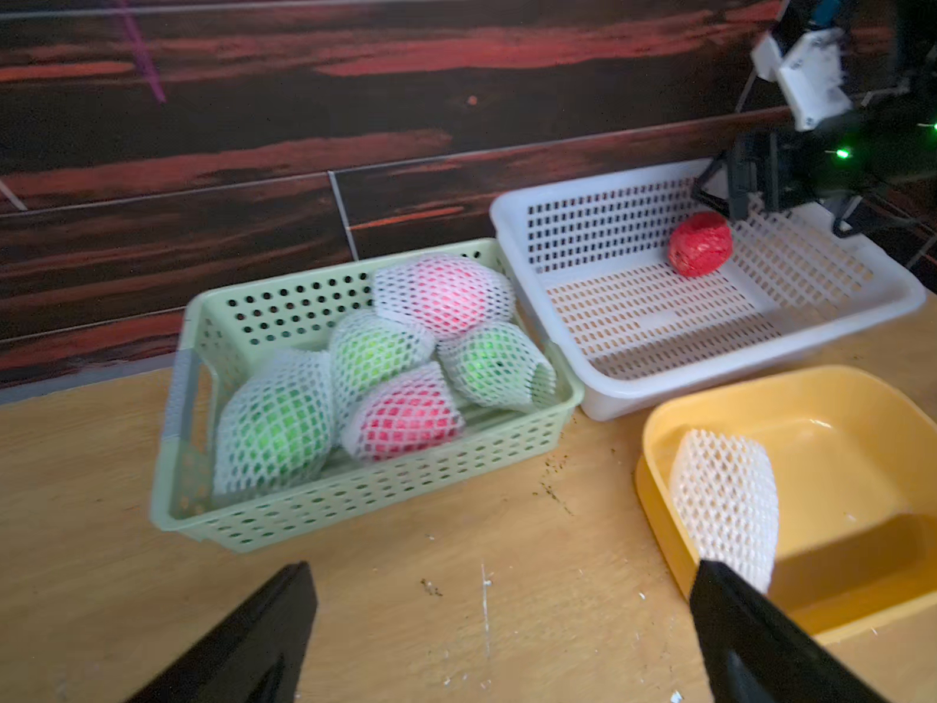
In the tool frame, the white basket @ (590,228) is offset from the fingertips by 11.3 centimetres right, 0.5 centimetres up and 42.2 centimetres forward.
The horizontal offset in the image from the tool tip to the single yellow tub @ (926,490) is 34.4 centimetres right.
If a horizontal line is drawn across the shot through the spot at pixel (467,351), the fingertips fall below it.
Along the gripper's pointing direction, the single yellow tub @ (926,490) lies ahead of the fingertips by 17.6 centimetres.
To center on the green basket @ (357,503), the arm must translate left.
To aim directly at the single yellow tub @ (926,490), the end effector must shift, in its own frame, down.
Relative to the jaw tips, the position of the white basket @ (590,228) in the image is higher.
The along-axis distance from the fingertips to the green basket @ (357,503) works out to 15.9 centimetres.
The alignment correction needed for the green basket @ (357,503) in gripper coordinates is 10.4 centimetres left and 13.9 centimetres down.
